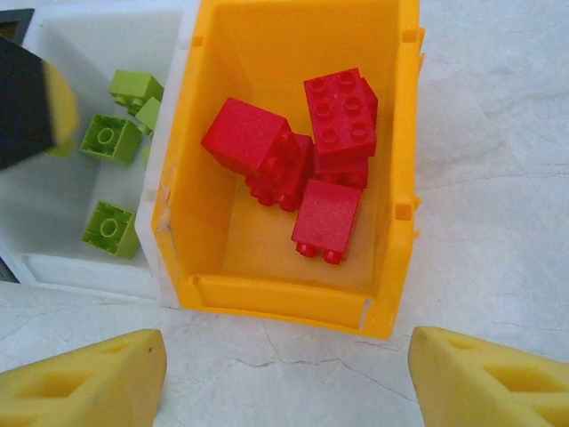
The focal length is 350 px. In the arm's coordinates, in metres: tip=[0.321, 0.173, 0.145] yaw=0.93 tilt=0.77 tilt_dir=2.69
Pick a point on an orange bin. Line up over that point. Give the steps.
Orange bin: at (293, 307)
Where the gripper would land: (325, 330)
Error right in the image ~ -0.013 m
Error up in the image ~ 0.014 m
Image right, in the arm's axes = (cos(yaw), sin(yaw)) = (cos(0.93), sin(0.93)) = (0.598, 0.802)
Image up, in the arm's axes = (-sin(yaw), cos(yaw)) = (-0.802, 0.598)
Move = error right * image right + error up * image up = -0.013 * (0.598, 0.802) + 0.014 * (-0.802, 0.598) = (-0.019, -0.002) m
Target = tip + move = (0.321, 0.173) + (-0.019, -0.002) = (0.302, 0.171) m
Distance to move = sqrt((-0.019)**2 + (-0.002)**2) = 0.019 m
Lined up before moving (within 0.02 m)? 0.019 < 0.02, so yes
